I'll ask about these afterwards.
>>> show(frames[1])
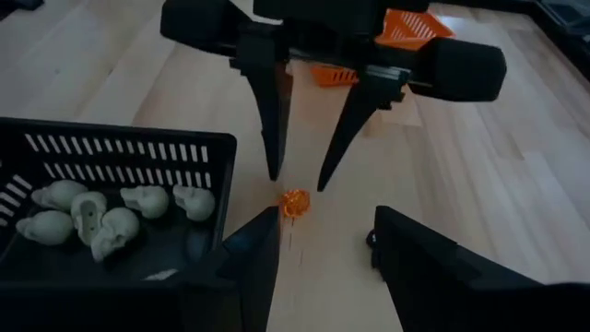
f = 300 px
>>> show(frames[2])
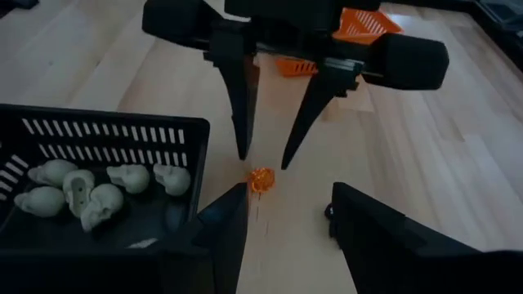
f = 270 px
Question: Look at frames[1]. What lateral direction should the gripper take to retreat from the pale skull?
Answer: right

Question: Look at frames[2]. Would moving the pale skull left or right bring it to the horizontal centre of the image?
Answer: right

